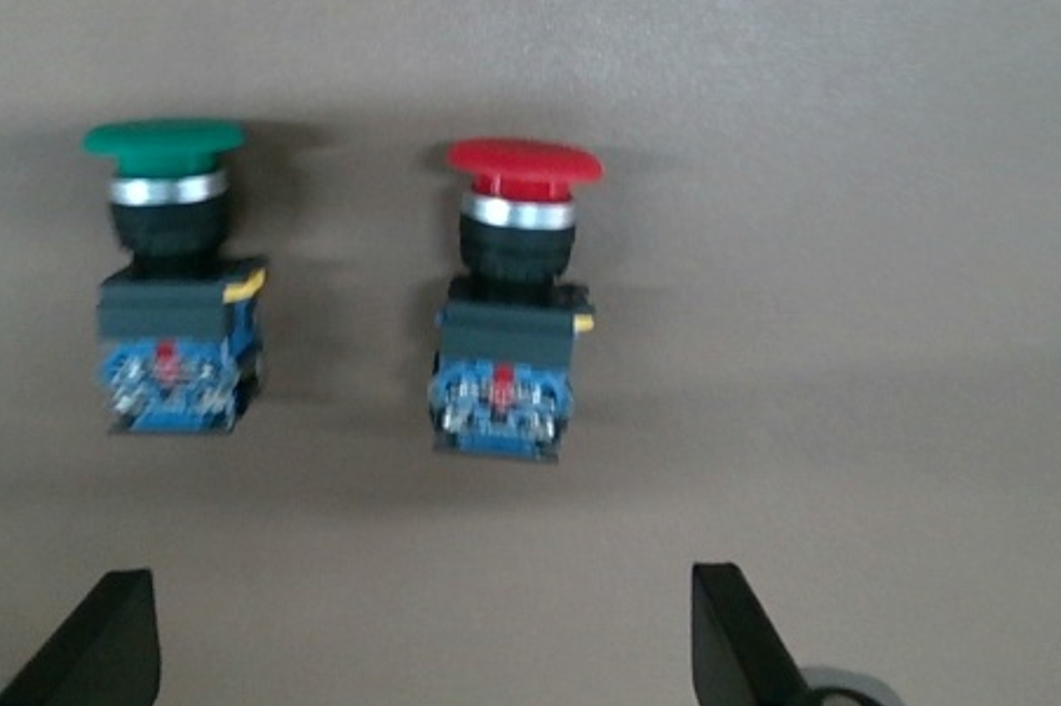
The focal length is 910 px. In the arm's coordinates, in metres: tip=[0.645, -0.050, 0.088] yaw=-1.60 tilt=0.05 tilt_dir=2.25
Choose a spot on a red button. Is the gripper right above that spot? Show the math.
Red button: at (517, 303)
Going straight down, the gripper lands at: (449, 446)
Gap right in the picture ≈ 0.017 m
Gap up in the picture ≈ 0.037 m
Picture right, in the arm's axes = (cos(yaw), sin(yaw)) = (cos(-1.60), sin(-1.60)) = (-0.029, -1.000)
Picture up, in the arm's axes = (-sin(yaw), cos(yaw)) = (1.000, -0.029)
Move = gap right * picture right + gap up * picture up = 0.017 * (-0.029, -1.000) + 0.037 * (1.000, -0.029) = (0.037, -0.018) m
Goal = tip + move = (0.645, -0.050) + (0.037, -0.018) = (0.682, -0.068) m
Length of the move = sqrt(0.037^2 + (-0.018)^2) = 0.041 m
Lined up (within 0.02 m)? 0.041 >= 0.02, so no
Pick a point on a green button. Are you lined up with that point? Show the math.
Green button: at (172, 275)
Going straight down, the gripper lands at: (449, 446)
Gap right in the picture ≈ -0.070 m
Gap up in the picture ≈ 0.044 m
Picture right, in the arm's axes = (cos(yaw), sin(yaw)) = (cos(-1.60), sin(-1.60)) = (-0.029, -1.000)
Picture up, in the arm's axes = (-sin(yaw), cos(yaw)) = (1.000, -0.029)
Move = gap right * picture right + gap up * picture up = -0.070 * (-0.029, -1.000) + 0.044 * (1.000, -0.029) = (0.046, 0.069) m
Goal = tip + move = (0.645, -0.050) + (0.046, 0.069) = (0.691, 0.019) m
Length of the move = sqrt(0.046^2 + 0.069^2) = 0.083 m
Lined up (within 0.02 m)? 0.083 >= 0.02, so no
